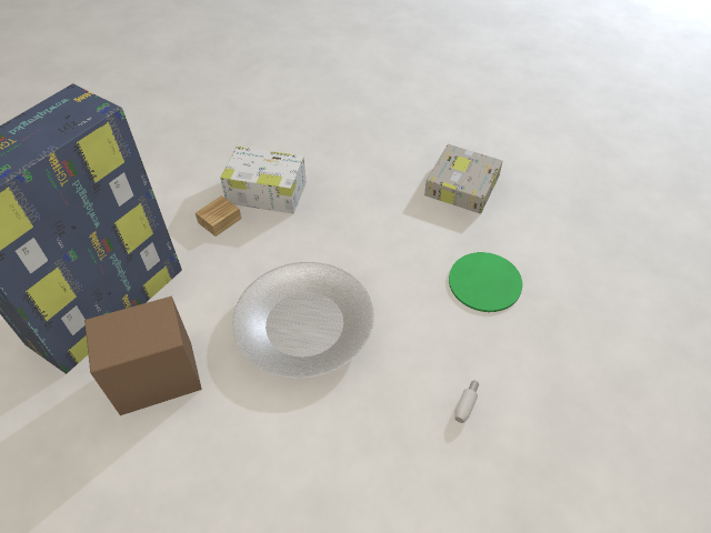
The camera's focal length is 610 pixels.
Depth-wise, of pixel (x=504, y=355) and the box at (x=264, y=179), the nearer is pixel (x=504, y=355).
Depth-wise, of the block at (x=218, y=215) and pixel (x=30, y=313), the nearer is pixel (x=30, y=313).
A string stretched from the block at (x=218, y=215) to the box at (x=264, y=179) would measure 0.071 m.
The straight-line distance between pixel (x=130, y=268) and pixel (x=30, y=313) is 0.108 m.
